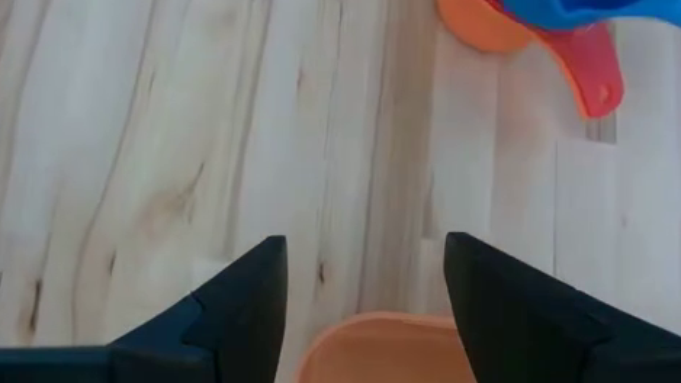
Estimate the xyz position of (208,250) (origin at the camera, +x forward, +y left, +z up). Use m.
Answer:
(0.272, 0.077, -0.034)

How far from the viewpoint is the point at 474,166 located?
307mm

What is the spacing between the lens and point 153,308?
261 mm

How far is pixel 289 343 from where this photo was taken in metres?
0.270

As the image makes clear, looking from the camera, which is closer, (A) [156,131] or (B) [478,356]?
(B) [478,356]

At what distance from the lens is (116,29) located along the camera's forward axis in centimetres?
28.5

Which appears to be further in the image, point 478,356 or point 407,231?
point 407,231

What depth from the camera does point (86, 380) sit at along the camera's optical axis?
0.116 ft

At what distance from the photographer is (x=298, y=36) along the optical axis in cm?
30.4

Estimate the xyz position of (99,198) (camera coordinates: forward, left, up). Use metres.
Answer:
(0.266, 0.140, -0.004)

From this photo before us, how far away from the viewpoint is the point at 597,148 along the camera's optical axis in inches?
12.75

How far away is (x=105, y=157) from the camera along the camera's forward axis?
0.271m

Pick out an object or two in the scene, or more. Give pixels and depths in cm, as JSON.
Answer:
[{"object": "basket", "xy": [384, 372], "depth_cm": 27.2}]

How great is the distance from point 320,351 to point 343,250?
2.33 inches

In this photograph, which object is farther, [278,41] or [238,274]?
[278,41]

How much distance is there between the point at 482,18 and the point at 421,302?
176mm

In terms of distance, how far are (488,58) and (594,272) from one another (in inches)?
6.13

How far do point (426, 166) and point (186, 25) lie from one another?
178 mm
